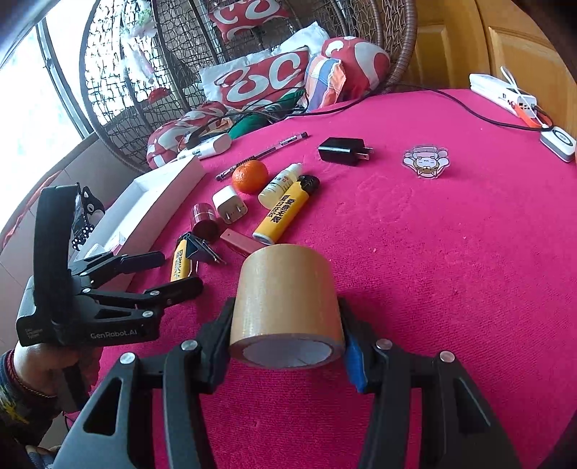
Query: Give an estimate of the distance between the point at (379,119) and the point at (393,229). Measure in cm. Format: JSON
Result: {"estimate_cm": 21}
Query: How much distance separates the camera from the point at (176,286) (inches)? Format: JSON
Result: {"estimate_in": 6}
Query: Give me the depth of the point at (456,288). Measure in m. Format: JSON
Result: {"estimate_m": 0.10}
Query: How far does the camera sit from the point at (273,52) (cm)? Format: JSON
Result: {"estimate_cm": 68}
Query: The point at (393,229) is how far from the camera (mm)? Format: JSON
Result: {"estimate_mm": 145}
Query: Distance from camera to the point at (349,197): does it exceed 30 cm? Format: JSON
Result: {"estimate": false}
